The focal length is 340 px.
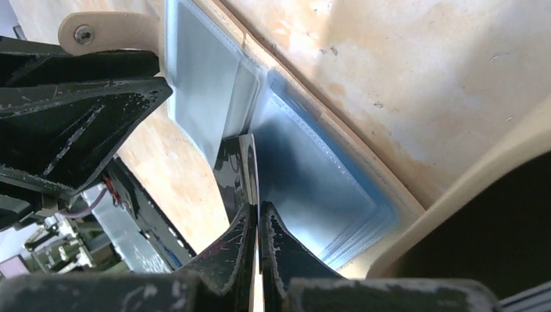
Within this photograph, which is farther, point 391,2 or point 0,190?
point 0,190

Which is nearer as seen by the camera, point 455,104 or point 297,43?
point 455,104

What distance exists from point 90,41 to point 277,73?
0.351 ft

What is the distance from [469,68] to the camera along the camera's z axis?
0.08 metres

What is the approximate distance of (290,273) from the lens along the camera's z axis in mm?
74

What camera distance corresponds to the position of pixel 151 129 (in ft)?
0.90

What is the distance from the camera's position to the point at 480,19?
75mm

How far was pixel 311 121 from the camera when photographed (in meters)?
0.12

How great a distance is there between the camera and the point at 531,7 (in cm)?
6.8

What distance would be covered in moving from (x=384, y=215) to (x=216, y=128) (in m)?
0.10

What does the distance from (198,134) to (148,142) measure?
118mm

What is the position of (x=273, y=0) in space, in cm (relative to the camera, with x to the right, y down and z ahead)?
(-0.1, -5.4, 11.7)

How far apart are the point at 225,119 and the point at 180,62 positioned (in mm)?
42

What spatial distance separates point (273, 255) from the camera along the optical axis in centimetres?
8.6

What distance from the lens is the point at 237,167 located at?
0.523 feet

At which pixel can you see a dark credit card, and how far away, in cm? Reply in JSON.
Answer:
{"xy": [237, 166], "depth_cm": 15.8}

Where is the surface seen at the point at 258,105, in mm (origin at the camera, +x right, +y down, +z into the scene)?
(-7, -21, 141)

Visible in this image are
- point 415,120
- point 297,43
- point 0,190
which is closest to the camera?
point 415,120
